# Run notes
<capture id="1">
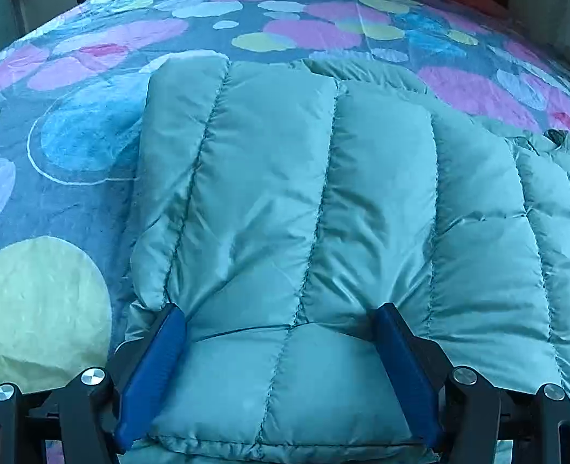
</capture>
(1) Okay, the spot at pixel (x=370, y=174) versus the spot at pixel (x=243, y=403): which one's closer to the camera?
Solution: the spot at pixel (x=243, y=403)
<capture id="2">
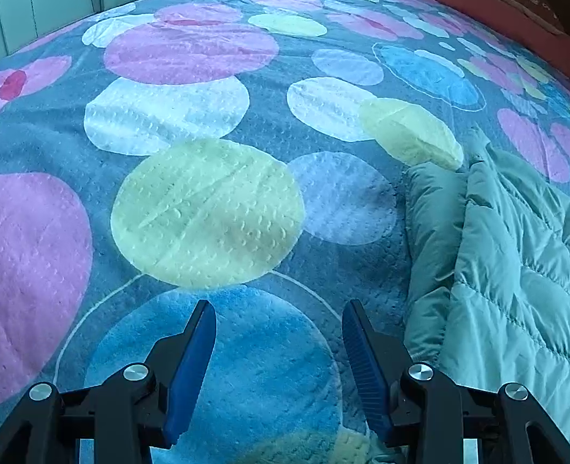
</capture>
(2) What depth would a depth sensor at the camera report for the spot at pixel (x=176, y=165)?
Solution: approximately 18.8 centimetres
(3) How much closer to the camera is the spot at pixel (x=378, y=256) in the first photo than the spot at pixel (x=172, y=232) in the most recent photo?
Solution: 4.9 centimetres
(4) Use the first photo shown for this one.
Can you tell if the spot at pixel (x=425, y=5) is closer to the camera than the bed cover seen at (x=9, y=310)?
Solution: no
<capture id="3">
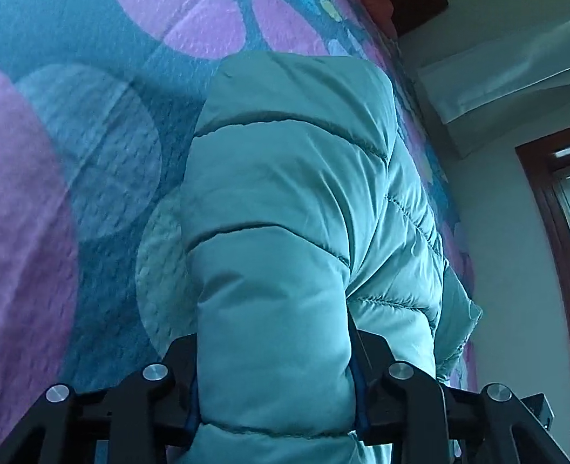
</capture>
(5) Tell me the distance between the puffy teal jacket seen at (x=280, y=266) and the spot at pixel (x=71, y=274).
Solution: approximately 8.2 centimetres
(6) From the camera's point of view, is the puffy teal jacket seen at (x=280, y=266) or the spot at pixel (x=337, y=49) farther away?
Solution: the spot at pixel (x=337, y=49)
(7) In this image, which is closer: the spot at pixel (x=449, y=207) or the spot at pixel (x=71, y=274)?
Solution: the spot at pixel (x=71, y=274)
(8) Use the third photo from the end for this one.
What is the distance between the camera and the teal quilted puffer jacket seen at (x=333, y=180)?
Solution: approximately 12.7 centimetres
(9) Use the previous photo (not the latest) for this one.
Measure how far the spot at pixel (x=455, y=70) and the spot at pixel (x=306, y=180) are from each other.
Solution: approximately 38.1 centimetres
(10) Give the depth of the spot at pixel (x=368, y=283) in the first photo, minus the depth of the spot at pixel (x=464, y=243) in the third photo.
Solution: -70.1 centimetres
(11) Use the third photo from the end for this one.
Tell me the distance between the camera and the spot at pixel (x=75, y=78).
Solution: approximately 24.2 centimetres
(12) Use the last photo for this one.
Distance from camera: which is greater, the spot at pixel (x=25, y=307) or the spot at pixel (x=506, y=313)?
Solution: the spot at pixel (x=506, y=313)
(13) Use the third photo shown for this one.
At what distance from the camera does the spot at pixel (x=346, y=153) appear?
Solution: approximately 12.0 centimetres
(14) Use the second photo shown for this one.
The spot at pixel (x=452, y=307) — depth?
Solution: approximately 12.1 centimetres
